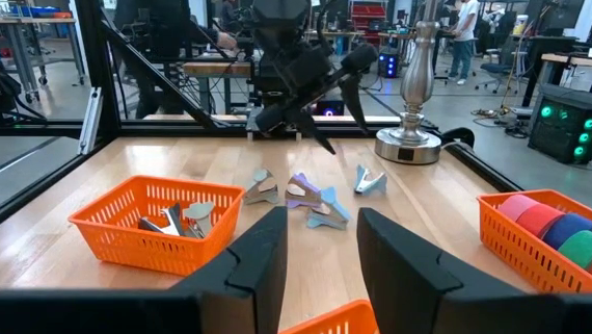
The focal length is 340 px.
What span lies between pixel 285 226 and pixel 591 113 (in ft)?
12.081

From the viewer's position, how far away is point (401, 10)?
3981 mm

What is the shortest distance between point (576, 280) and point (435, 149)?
1.200 feet

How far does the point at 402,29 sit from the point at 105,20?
3.996 metres

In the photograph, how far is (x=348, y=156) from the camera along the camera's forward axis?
66.7cm

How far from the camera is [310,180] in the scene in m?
0.564

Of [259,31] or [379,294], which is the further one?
[259,31]

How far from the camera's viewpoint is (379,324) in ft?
0.285

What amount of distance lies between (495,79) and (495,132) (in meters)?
1.227

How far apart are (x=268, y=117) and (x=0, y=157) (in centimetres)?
252.3

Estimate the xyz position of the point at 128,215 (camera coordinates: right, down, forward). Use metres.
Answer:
(-0.203, 0.059, 0.406)

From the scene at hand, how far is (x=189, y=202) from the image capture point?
423mm

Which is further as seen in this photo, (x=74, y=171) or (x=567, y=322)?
(x=74, y=171)

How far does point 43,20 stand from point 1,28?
360 millimetres

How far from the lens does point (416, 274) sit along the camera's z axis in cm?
6.6

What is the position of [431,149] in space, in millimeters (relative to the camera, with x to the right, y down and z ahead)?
(254, -33, 633)

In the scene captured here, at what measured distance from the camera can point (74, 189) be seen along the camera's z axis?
50.9 cm

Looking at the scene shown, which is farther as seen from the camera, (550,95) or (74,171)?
(550,95)

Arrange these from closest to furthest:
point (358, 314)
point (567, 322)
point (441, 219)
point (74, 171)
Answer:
point (567, 322) → point (358, 314) → point (441, 219) → point (74, 171)

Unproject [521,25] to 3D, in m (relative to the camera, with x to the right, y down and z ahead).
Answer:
(2.573, -1.608, 3.813)

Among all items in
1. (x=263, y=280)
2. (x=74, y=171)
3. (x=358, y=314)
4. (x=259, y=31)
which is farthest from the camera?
(x=74, y=171)

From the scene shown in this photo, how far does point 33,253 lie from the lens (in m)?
0.371

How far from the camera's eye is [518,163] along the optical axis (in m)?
2.935
